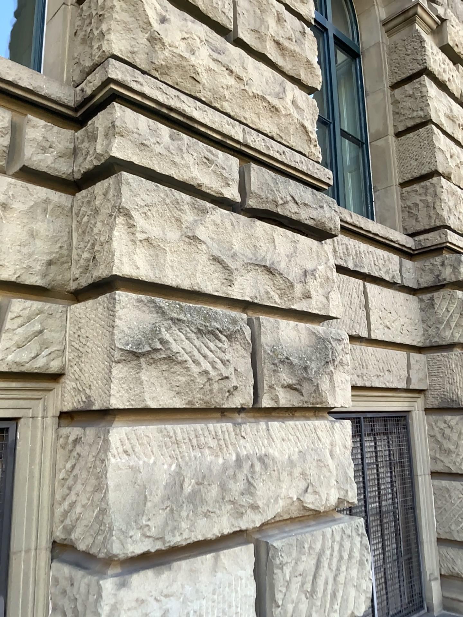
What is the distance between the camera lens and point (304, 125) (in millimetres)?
3170

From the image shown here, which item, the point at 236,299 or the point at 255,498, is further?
the point at 236,299

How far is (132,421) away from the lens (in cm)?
203

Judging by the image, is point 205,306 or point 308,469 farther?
point 308,469

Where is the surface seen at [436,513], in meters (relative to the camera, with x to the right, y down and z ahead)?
(1.64, 1.68, 4.09)

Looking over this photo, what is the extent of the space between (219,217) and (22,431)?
1.28 m

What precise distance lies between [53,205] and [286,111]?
1579 mm

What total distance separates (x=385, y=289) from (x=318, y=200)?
138 centimetres

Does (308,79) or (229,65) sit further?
(308,79)

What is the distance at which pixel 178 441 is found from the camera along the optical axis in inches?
81.1

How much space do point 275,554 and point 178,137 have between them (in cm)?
191

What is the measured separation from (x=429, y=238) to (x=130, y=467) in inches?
138

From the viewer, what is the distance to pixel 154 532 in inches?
72.2

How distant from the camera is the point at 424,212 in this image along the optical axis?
4.53 meters

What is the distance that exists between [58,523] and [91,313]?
2.66 ft

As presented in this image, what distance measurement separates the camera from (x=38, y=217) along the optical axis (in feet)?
7.13

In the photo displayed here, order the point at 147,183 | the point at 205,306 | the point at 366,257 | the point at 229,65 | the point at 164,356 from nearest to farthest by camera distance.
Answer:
the point at 164,356
the point at 147,183
the point at 205,306
the point at 229,65
the point at 366,257

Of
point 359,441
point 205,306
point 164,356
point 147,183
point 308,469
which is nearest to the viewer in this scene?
point 164,356

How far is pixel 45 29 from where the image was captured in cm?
268

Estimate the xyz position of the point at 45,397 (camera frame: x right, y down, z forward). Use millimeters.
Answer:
(-755, 392, 2098)

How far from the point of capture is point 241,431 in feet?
7.55

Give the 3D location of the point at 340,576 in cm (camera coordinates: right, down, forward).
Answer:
(53, 133, 248)

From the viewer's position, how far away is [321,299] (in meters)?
2.84
